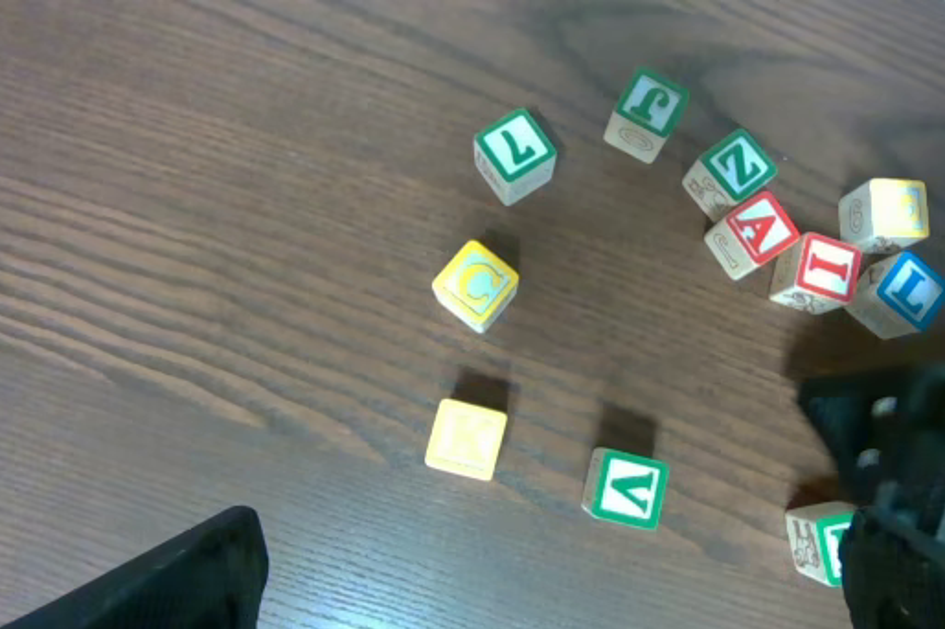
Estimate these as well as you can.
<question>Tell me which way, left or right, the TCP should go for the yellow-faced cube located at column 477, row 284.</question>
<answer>left</answer>
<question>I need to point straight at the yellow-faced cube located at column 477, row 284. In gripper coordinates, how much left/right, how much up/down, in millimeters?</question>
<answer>32 millimeters to the left / 29 millimeters down</answer>
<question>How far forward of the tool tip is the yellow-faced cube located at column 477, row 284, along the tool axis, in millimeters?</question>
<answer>185 millimeters</answer>
